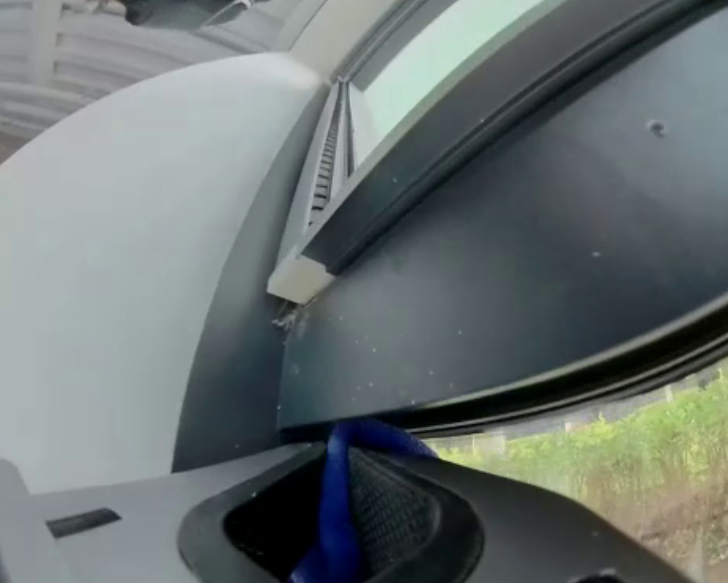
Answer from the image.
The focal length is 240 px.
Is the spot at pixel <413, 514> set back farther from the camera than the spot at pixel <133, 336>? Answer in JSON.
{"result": false}
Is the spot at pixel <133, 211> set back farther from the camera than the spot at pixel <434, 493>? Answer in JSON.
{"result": true}
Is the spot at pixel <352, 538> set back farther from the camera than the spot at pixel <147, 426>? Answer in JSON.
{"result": false}
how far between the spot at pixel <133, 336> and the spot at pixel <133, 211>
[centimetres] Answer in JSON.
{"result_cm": 12.7}
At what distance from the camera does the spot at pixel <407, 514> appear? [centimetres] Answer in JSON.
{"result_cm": 5.7}
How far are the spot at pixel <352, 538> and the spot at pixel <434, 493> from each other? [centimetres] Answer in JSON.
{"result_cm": 5.9}
